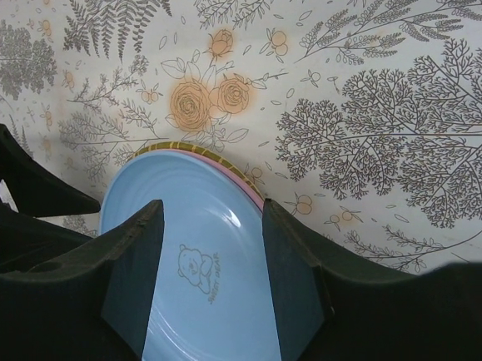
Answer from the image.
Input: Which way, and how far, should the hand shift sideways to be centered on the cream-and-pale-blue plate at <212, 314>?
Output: 0.1 centimeters left.
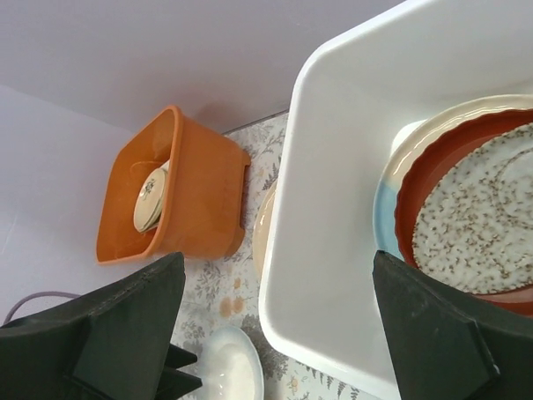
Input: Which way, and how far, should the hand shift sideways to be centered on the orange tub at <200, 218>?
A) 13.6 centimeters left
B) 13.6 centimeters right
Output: A
